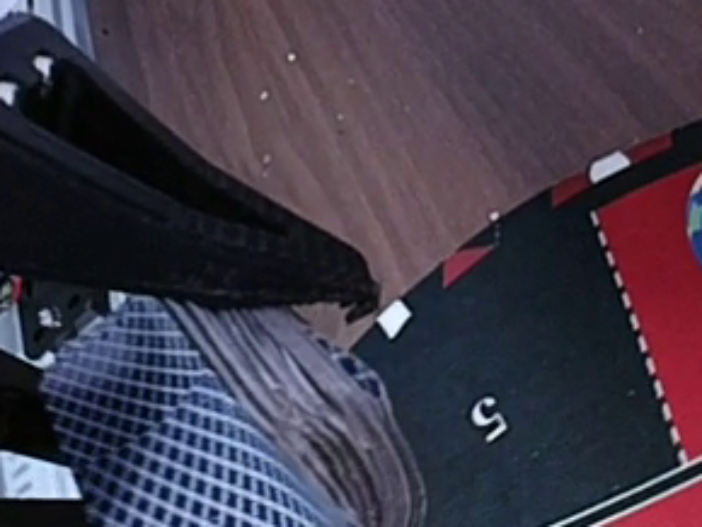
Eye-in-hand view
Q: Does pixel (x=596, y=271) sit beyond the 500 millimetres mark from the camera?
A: no
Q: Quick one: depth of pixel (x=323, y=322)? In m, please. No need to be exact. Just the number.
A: 0.32
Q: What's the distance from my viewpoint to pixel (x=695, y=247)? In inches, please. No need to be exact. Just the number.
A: 8
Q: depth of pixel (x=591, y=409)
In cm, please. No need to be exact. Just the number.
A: 24
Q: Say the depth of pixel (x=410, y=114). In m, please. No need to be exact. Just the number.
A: 0.32
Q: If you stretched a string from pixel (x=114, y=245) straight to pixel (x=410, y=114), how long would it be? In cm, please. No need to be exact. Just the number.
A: 23
